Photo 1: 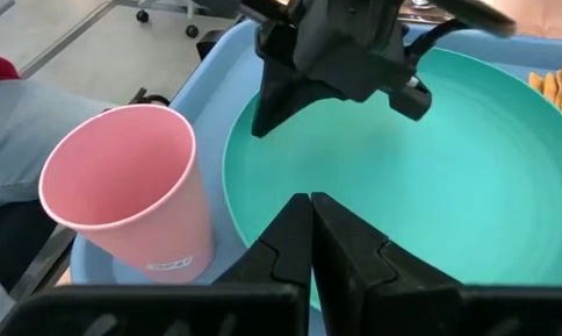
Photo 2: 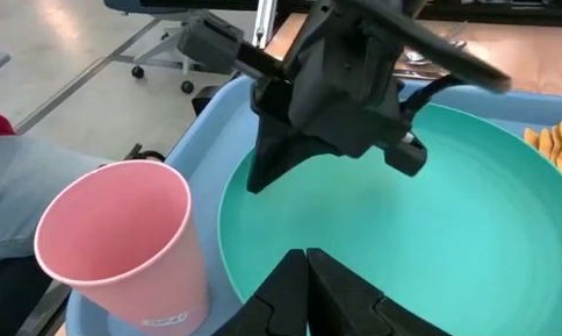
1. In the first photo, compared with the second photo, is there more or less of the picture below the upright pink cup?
more
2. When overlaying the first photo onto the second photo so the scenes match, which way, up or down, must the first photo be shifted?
down
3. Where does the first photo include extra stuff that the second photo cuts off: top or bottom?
bottom
